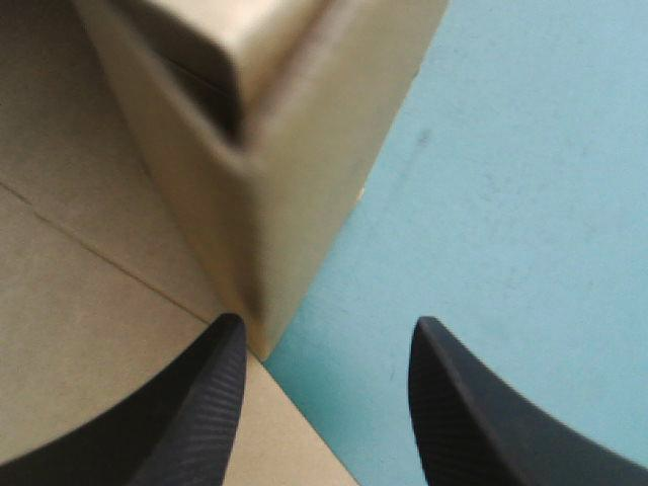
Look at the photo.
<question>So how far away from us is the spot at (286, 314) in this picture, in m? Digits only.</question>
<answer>0.219</answer>
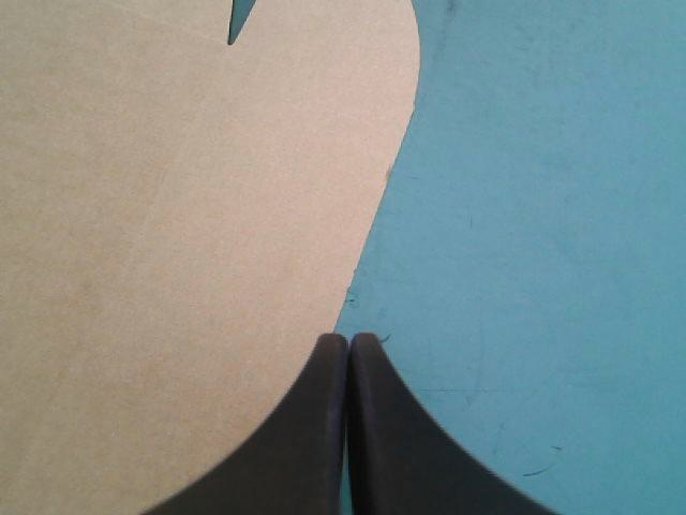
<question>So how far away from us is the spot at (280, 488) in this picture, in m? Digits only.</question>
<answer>0.063</answer>
